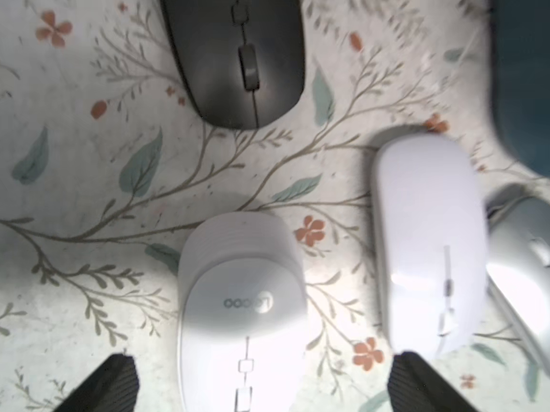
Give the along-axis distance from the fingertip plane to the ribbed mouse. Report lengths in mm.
about 31 mm
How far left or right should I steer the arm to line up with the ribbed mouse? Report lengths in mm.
5 mm to the left
